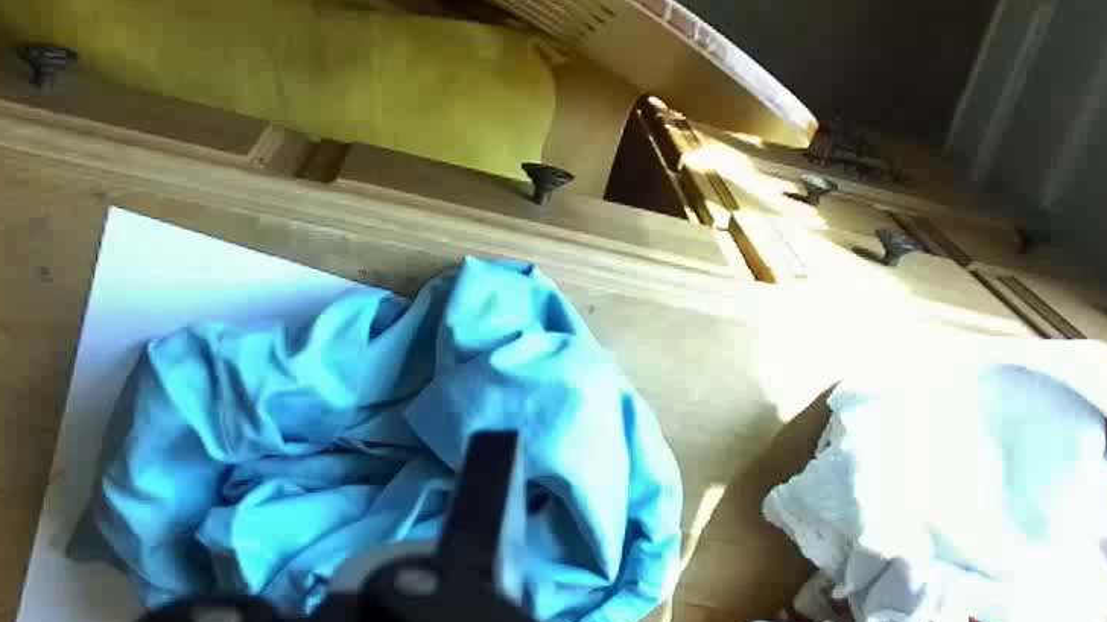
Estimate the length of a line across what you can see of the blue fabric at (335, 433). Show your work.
True size ≈ 25.4 cm
Edge pixels: (113, 419), (673, 455)
Size in the image = √((673 − 113)² + (455 − 419)²) = 561 px
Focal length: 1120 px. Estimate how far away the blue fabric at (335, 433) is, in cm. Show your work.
Distance = focal length × true size ÷ size in the image = 1120 × 25.4 ÷ 561 = 50.7 cm
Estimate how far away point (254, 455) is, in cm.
51.9
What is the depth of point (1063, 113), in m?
1.138
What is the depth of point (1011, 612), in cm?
55.7
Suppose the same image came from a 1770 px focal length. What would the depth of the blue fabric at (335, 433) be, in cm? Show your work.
Distance = focal length × true size ÷ size in the image = 1770 × 25.4 ÷ 561 = 80.1 cm
